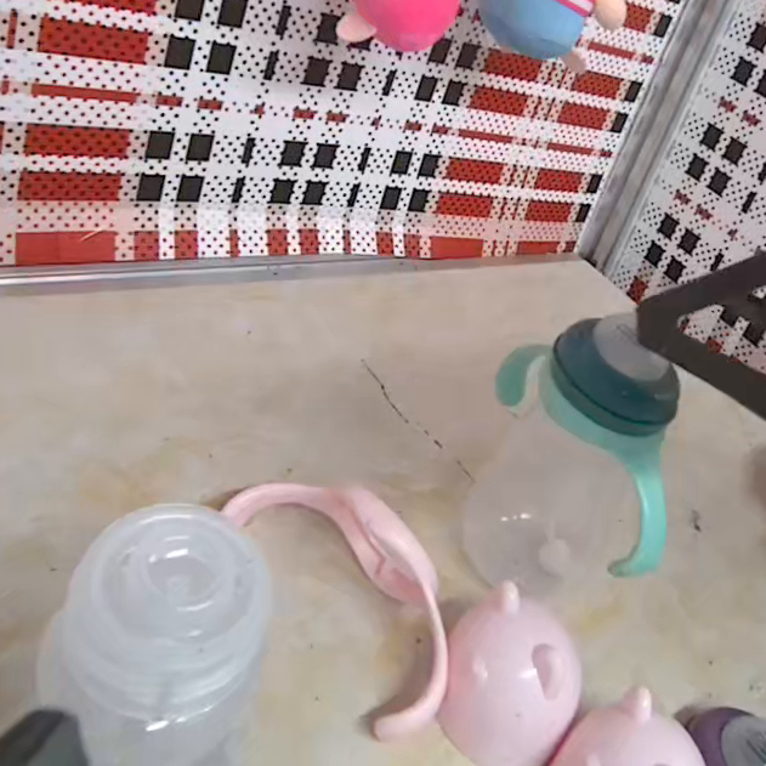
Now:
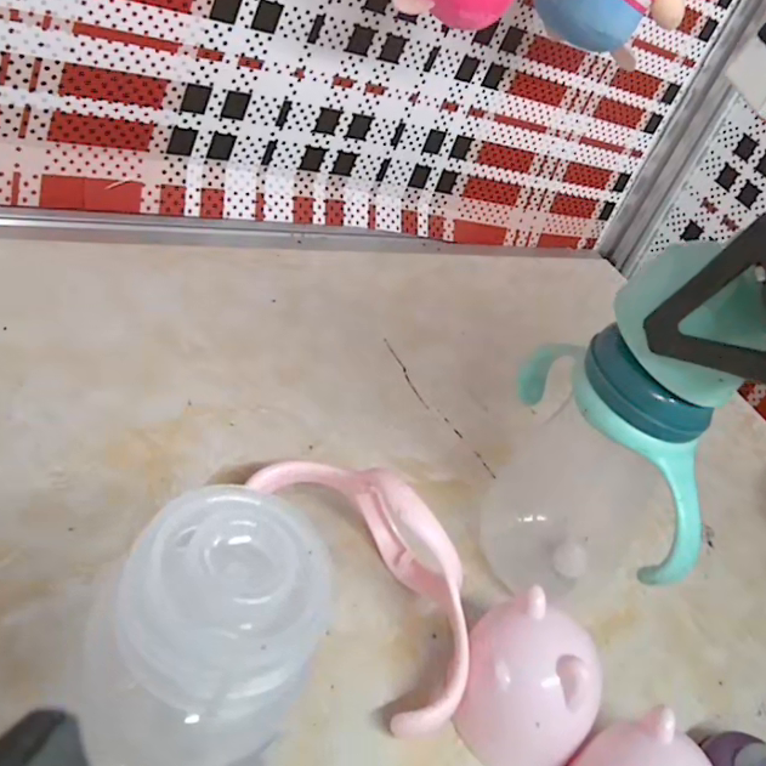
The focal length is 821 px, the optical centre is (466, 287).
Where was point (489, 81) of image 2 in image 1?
[450, 98]
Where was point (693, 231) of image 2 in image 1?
[669, 224]
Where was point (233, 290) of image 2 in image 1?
[209, 326]
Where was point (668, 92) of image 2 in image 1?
[630, 90]
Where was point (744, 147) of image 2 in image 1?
[710, 136]
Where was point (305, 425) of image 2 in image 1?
[283, 449]
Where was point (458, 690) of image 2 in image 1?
[438, 689]
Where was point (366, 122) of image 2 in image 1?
[331, 150]
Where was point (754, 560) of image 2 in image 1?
[744, 540]
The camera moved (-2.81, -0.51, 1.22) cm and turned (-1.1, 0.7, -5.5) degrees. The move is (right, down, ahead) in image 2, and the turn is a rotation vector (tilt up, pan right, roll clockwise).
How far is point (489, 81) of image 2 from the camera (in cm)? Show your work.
In image 1: (450, 98)
Lens distortion: small, but non-square pixels can throw off triangulation
Estimated depth ≈ 72.5 cm
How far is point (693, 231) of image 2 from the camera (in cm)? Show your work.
In image 1: (669, 224)
Lens distortion: small
Corrected for the turn = (669, 224) rotated by (1.1, -0.7, 5.5) degrees = (665, 228)
Disparity in x = 665 - 693 = -28 px
Pixels from centre = 665 - 466 = 199 px
Depth = (focal length · move right - pixels from centre · move ahead) / disparity = (821 · (-2.81) - 199 · 1.22) / (-28) = (-2307.01 - 242.78) / (-28) = -2549.79 / (-28) = 91.1 cm
